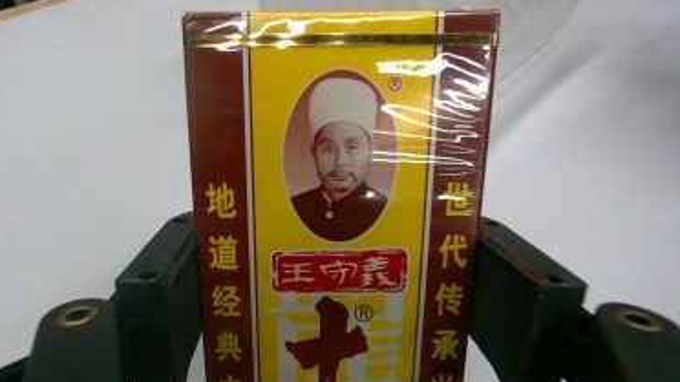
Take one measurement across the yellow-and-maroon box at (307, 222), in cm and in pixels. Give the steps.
Real span ~ 5.4 cm
Endpoints: (196, 222), (478, 222)
Apparent span = 478 - 196 = 282 px
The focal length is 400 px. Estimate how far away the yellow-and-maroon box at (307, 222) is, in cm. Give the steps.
Distance from the camera = focal length * real span / apparent span = 400 * 5.4 / 282 = 7.7 cm
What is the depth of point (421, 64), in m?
0.069
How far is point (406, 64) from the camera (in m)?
0.069
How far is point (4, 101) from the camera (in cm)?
26.1
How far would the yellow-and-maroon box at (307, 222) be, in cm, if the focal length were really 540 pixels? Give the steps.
Distance from the camera = focal length * real span / apparent span = 540 * 5.4 / 282 = 10.3 cm
